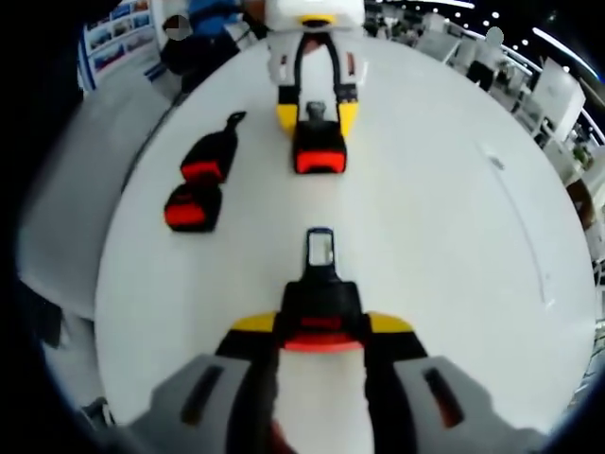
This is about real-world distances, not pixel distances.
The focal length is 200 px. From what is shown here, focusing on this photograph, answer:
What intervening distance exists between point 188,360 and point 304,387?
0.094 metres

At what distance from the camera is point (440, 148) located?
23.3 centimetres

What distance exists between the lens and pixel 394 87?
0.345 meters

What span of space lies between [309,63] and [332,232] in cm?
53.7

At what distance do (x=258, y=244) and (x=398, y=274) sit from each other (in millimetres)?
118

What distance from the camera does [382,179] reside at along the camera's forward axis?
197 mm

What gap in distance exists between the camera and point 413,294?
0.140m

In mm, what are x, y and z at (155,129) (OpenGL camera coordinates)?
(-320, 205, -276)

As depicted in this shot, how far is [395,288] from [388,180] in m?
0.113

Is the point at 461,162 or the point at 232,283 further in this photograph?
the point at 461,162

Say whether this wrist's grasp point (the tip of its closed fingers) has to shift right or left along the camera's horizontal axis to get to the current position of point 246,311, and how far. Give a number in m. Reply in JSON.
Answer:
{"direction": "left", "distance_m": 0.053}

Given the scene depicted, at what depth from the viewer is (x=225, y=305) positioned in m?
0.137

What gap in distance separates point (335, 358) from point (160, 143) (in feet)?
1.291

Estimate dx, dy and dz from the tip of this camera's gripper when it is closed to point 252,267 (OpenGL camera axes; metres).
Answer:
(-0.051, 0.031, -0.027)

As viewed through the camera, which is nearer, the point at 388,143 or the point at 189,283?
the point at 189,283

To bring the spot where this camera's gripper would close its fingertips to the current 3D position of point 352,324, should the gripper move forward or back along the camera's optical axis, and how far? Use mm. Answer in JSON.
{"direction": "back", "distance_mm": 20}

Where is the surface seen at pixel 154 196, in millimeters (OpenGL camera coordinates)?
(-197, 41, -191)

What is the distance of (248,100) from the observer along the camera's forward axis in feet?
0.970

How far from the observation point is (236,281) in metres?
0.146

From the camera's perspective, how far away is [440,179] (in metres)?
0.201

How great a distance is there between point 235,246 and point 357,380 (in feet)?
0.474

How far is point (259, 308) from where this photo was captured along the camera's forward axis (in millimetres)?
137

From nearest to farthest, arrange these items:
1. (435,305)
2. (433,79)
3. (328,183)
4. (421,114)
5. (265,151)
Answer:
1. (435,305)
2. (328,183)
3. (265,151)
4. (421,114)
5. (433,79)

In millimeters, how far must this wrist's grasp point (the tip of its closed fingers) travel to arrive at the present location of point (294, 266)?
46

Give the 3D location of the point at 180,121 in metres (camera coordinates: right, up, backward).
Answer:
(-0.254, 0.207, -0.282)

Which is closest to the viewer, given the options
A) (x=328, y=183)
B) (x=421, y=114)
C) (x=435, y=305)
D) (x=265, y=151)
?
(x=435, y=305)

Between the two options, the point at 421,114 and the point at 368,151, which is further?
the point at 421,114
